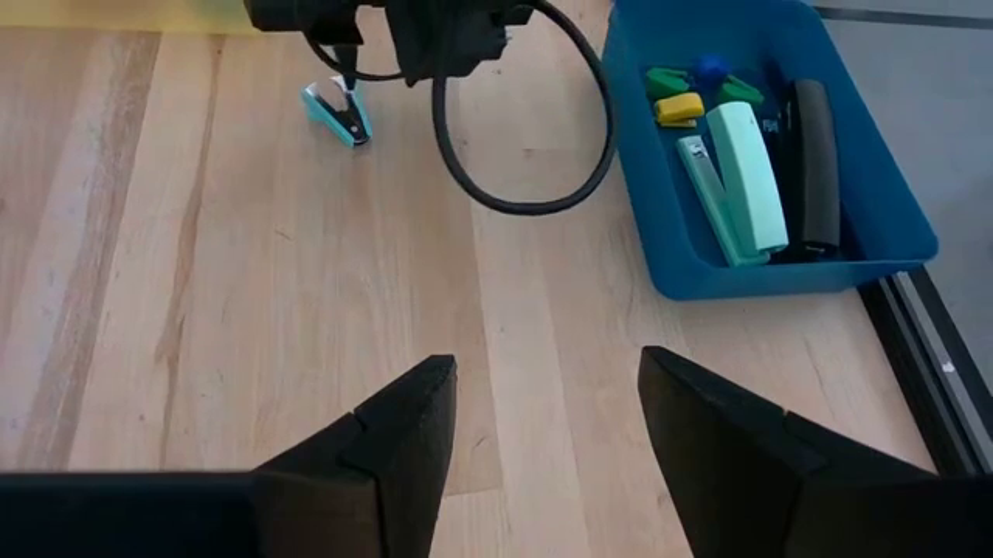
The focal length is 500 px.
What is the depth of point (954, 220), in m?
1.69
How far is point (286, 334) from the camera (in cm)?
31.6
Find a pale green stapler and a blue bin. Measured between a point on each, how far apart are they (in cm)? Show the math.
Pale green stapler: at (739, 199), depth: about 36.6 cm
Blue bin: at (767, 33), depth: about 45.3 cm
Difference across the image: about 17.9 cm
Depth difference = 45.3 - 36.6 = 8.7 cm
Straight-line distance = sqrt(difference across the image^2 + depth difference^2) = sqrt(17.9^2 + 8.7^2) = 19.9 cm
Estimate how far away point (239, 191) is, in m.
0.35
